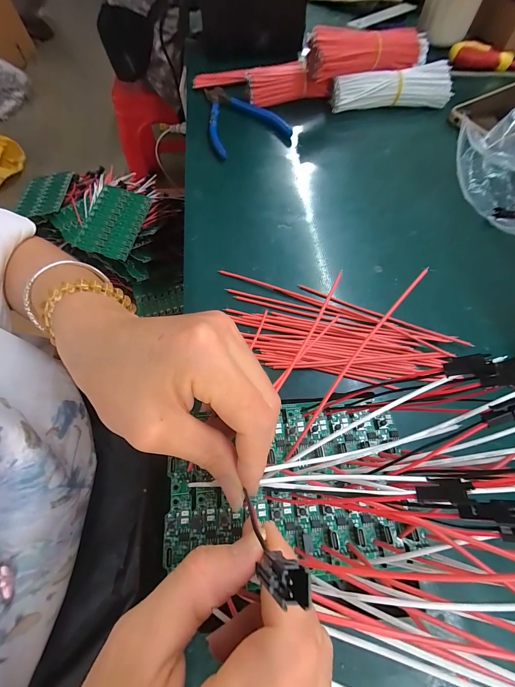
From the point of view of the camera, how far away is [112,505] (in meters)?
0.274

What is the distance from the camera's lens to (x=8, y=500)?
18.9 cm

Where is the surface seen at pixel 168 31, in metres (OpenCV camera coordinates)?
(-0.268, -0.938, 0.867)

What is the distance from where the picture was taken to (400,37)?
345 mm

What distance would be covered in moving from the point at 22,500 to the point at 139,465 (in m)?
0.107

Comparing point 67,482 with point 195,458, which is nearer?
point 195,458

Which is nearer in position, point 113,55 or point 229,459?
point 229,459

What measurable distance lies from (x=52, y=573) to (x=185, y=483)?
0.492ft

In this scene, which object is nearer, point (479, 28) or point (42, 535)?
point (42, 535)

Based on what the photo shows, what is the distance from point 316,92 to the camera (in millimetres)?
369

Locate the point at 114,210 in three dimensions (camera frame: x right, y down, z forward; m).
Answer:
(-0.259, -0.241, 0.522)

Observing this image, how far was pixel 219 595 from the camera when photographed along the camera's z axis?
9.9 cm

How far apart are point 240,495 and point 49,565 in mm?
190

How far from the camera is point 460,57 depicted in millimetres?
404

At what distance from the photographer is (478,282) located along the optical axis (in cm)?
29.8

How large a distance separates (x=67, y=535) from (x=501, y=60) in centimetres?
73.4

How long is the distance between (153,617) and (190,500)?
0.066 metres

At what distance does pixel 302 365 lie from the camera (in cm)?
22.0

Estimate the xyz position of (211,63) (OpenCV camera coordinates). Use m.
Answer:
(-0.065, -0.394, 0.406)

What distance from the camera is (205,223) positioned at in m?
0.300

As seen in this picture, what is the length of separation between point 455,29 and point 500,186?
0.291 m

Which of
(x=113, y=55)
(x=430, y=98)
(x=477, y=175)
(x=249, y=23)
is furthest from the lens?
(x=113, y=55)

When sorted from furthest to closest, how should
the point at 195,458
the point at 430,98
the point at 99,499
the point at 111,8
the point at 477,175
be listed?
the point at 111,8 → the point at 430,98 → the point at 477,175 → the point at 99,499 → the point at 195,458
